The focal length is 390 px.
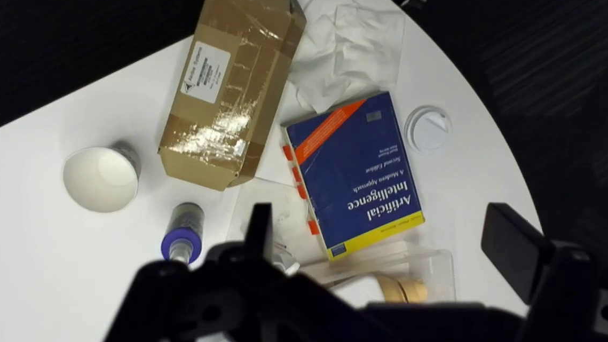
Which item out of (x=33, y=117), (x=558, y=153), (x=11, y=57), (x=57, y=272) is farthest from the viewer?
(x=558, y=153)

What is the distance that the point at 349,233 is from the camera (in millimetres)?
658

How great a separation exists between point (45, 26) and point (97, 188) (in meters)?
0.955

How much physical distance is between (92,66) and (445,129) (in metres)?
1.110

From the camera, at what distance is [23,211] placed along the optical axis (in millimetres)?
583

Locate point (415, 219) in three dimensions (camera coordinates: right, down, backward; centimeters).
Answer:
(19.2, 8.3, -67.7)

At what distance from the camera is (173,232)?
49.9 cm

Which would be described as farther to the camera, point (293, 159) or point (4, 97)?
point (4, 97)

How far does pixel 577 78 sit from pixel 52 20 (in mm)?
1989

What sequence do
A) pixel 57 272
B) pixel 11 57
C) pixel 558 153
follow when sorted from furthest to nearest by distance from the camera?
pixel 558 153 > pixel 11 57 > pixel 57 272

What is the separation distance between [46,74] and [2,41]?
14.8 centimetres

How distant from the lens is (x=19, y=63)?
1.213m

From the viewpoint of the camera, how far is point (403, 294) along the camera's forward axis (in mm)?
661

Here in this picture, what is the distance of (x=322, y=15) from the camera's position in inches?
24.89

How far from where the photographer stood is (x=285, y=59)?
597 millimetres

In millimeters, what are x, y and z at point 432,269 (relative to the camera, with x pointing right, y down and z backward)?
(234, 179, -713)

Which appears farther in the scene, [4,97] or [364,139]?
[4,97]

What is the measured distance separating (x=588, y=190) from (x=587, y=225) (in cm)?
17.1

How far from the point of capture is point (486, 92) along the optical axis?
5.204 ft

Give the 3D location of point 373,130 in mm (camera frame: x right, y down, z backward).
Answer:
(114, -66, -641)

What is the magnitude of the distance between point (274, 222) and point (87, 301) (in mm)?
324

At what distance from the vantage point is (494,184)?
75.4 cm

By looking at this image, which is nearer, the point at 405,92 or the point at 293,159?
the point at 293,159
